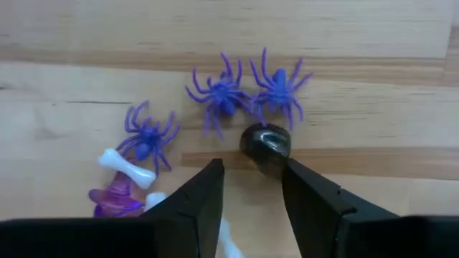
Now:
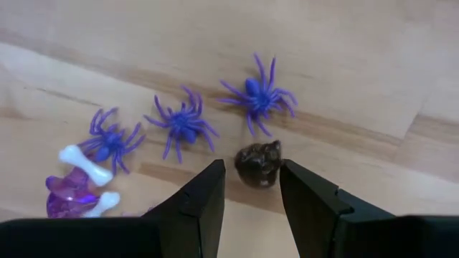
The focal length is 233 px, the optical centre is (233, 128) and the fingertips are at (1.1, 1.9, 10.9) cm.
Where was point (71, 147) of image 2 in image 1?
[109, 151]
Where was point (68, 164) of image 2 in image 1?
[110, 168]
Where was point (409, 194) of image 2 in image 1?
out of view
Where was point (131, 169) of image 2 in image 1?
[173, 163]
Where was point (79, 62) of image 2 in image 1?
[106, 63]
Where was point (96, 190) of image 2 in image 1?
[140, 195]
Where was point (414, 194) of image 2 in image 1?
out of view
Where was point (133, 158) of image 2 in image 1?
[173, 149]
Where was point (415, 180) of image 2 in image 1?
out of view
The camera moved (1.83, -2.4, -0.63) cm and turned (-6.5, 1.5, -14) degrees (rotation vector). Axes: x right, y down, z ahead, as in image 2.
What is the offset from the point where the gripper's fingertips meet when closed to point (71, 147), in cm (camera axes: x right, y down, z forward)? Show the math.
Same point in image 1: (109, 151)
Lens distortion: small
Without the rotation = (109, 151) rotated by (6.5, -1.5, 14) degrees = (102, 93)
Disparity in y = 93 - 147 = -54 px
Pixels from centre = 93 - 128 = -35 px
Depth = (focal length · move down - pixels from centre · move ahead) / disparity = (233 · (-2.4) - (-35) · (-0.63)) / (-54) = (-559.2 - 22.05) / (-54) = -581.25 / (-54) = 10.8 cm
Right of the camera = (x - centre x) · depth / focal length = (71 - 233) · 10.8 / 233 = -7.5 cm
Down from the camera = (y - centre y) · depth / focal length = (147 - 128) · 10.8 / 233 = 0.9 cm
From the fingertips = (right, down, depth) - fingertips = (-7.5, 0.9, 10.8) - (1.1, 1.9, 10.9) = (-8.6, -1.0, -0.1) cm
Would the fingertips close on that exact spot? no
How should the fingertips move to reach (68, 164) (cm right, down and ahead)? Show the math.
Same point in image 1: (110, 168)
Lens distortion: small
Without the rotation = (110, 168) rotated by (6.5, -1.5, 14) degrees = (100, 110)
Disparity in y = 110 - 164 = -54 px
Pixels from centre = 110 - 128 = -18 px
Depth = (focal length · move down - pixels from centre · move ahead) / disparity = (233 · (-2.4) - (-18) · (-0.63)) / (-54) = (-559.2 - 11.34) / (-54) = -570.54 / (-54) = 10.6 cm
Right of the camera = (x - centre x) · depth / focal length = (68 - 233) · 10.6 / 233 = -7.5 cm
Down from the camera = (y - centre y) · depth / focal length = (164 - 128) · 10.6 / 233 = 1.6 cm
From the fingertips = (right, down, depth) - fingertips = (-7.5, 1.6, 10.6) - (1.1, 1.9, 10.9) = (-8.6, -0.3, -0.3) cm
Would the fingertips close on that exact spot? no
